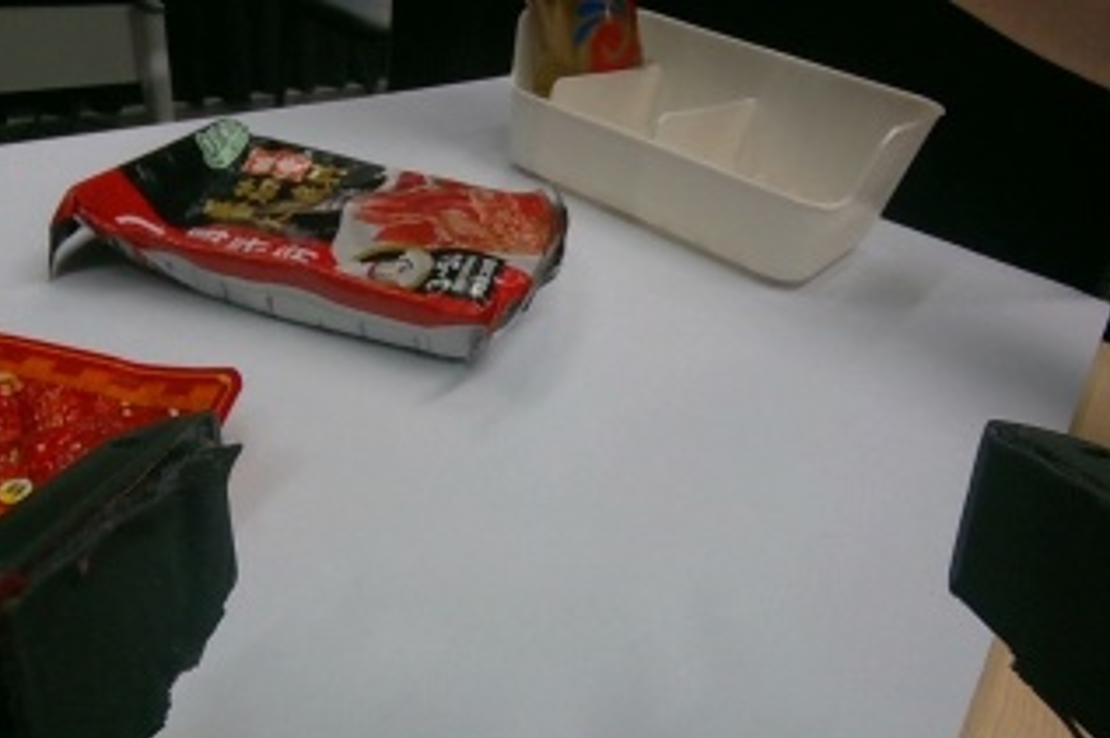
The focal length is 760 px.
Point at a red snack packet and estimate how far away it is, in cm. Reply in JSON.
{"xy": [400, 257], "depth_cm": 30.9}
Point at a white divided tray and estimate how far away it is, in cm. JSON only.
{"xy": [747, 148], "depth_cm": 52.1}
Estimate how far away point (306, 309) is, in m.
0.30
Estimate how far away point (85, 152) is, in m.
0.41
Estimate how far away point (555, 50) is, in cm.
48.1
